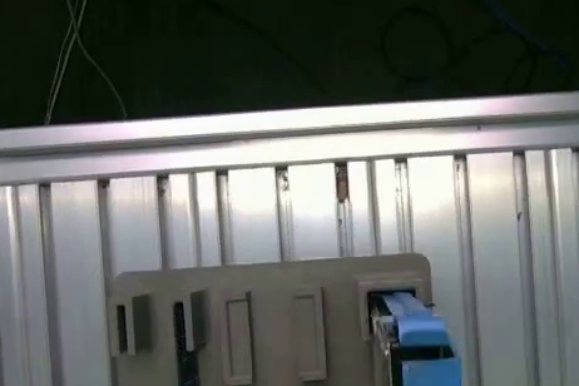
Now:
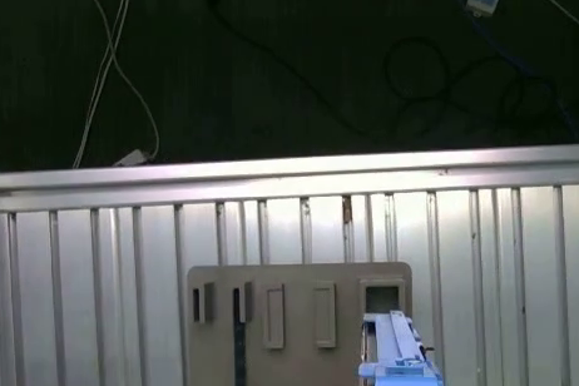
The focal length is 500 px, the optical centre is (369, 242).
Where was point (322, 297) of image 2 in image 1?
[305, 309]
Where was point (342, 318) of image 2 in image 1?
[335, 339]
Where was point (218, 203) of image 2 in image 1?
[160, 177]
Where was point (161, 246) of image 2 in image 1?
[80, 242]
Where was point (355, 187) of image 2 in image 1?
[353, 150]
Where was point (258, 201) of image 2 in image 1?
[217, 172]
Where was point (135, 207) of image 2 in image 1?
[43, 185]
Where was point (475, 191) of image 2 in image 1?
[521, 153]
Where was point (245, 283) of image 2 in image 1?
[191, 294]
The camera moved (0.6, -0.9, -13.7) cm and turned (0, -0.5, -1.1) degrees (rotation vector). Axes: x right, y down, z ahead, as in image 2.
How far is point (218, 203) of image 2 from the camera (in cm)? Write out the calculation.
In image 1: (160, 177)
Lens distortion: small
With the camera's turn undone = (160, 177) rotated by (0, 0.5, 1.1) degrees = (166, 173)
Parallax in x = 166 − 218 = -52 px
Pixels from centre = 166 − 369 = -203 px
Depth = (focal length × move right − pixels from centre × move ahead) ÷ parallax = (500 × 0.6 − (-203) × (-13.7)) ÷ (-52) = (300 − 2781.1) ÷ (-52) = -2481.1 ÷ (-52) = 47.7 cm
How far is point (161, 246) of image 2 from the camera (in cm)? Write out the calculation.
In image 1: (80, 242)
Lens distortion: small
With the camera's turn undone = (80, 242) rotated by (0, 0.5, 1.1) degrees = (86, 237)
Parallax in x = 86 − 161 = -75 px
Pixels from centre = 86 − 369 = -283 px
Depth = (focal length × move right − pixels from centre × move ahead) ÷ parallax = (500 × 0.6 − (-283) × (-13.7)) ÷ (-75) = (300 − 3877.1) ÷ (-75) = -3577.1 ÷ (-75) = 47.7 cm
